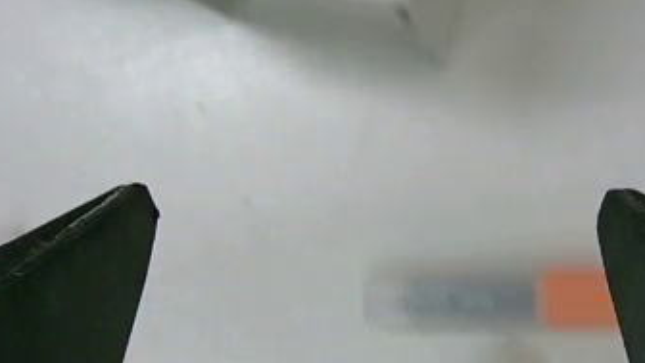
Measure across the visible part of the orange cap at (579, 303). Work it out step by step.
Physical span ≈ 2.3 cm
Opposite edges: (579, 267), (579, 327)
Span in the image = 327 − 267 = 60 px
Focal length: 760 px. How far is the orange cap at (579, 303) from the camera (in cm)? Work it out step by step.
Depth = focal length × physical span / span in the image = 760 × 2.3 / 60 = 29.1 cm
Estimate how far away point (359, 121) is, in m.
0.33
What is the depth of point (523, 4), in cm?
32.4
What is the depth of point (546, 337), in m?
0.31
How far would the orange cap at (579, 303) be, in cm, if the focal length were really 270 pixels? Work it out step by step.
Depth = focal length × physical span / span in the image = 270 × 2.3 / 60 = 10.3 cm
